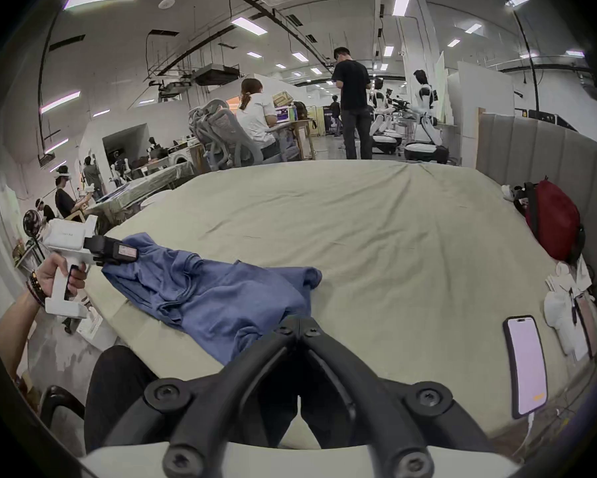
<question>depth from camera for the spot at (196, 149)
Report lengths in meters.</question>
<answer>2.297</answer>
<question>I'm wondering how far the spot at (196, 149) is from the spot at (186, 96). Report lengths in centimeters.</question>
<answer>598.7</answer>
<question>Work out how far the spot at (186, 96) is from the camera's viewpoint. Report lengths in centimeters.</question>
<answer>517.8</answer>
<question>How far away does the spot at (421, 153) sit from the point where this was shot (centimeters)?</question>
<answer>219.1</answer>
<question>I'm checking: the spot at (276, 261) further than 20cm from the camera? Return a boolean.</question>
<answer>True</answer>
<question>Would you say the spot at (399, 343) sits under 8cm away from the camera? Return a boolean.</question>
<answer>False</answer>
